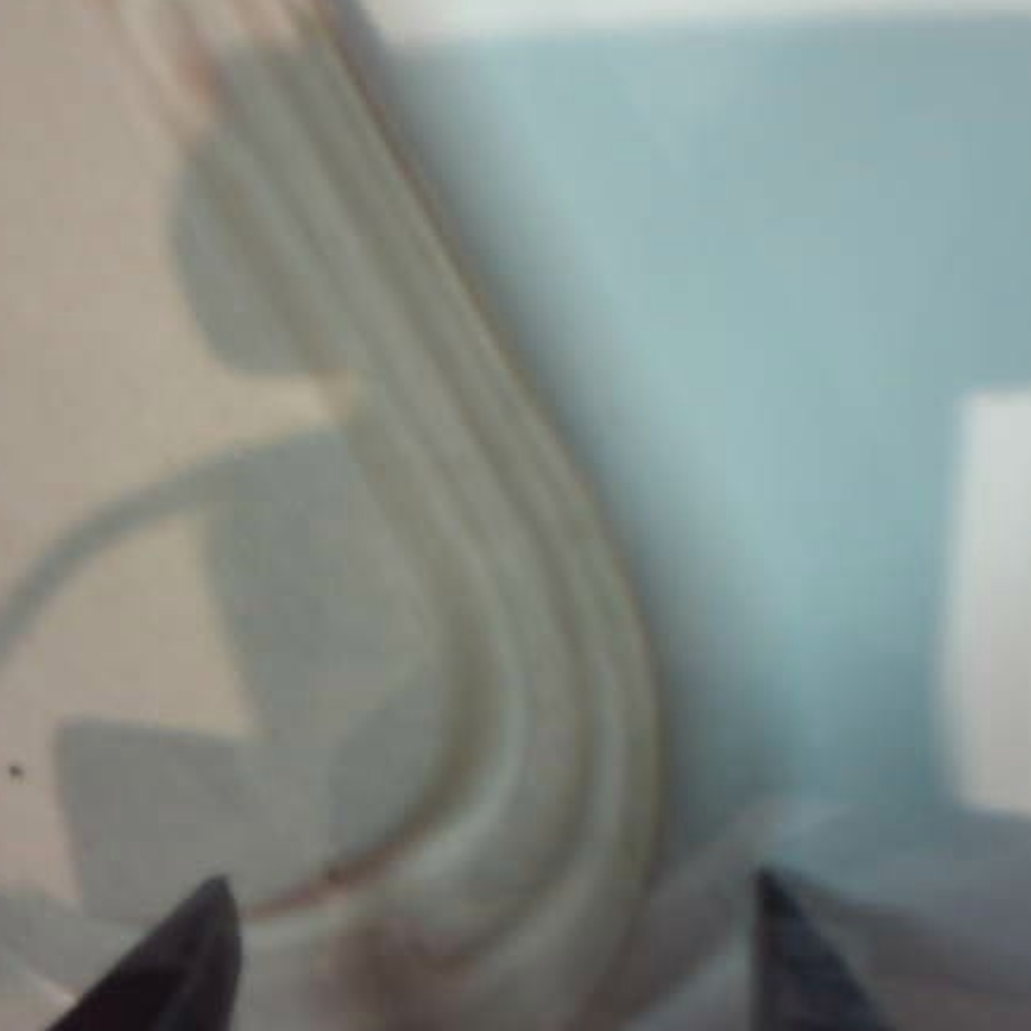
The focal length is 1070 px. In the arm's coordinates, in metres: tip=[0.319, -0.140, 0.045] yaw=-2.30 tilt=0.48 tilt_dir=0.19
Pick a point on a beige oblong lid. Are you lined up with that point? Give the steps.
Beige oblong lid: pixel (225, 575)
Spot straight below the gripper: (560, 831)
Error right in the picture: about -0.037 m
Error up in the picture: about 0.023 m
Picture right, in the arm's axes = (cos(yaw), sin(yaw)) = (cos(-2.30), sin(-2.30)) = (-0.666, -0.746)
Picture up, in the arm's axes = (-sin(yaw), cos(yaw)) = (0.746, -0.666)
Move = error right * picture right + error up * picture up = -0.037 * (-0.666, -0.746) + 0.023 * (0.746, -0.666) = (0.042, 0.012) m
Goal = tip + move = (0.319, -0.140) + (0.042, 0.012) = (0.361, -0.128) m
Length of the move = sqrt(0.042^2 + 0.012^2) = 0.044 m
Lined up (within 0.02 m)? 0.044 >= 0.02, so no
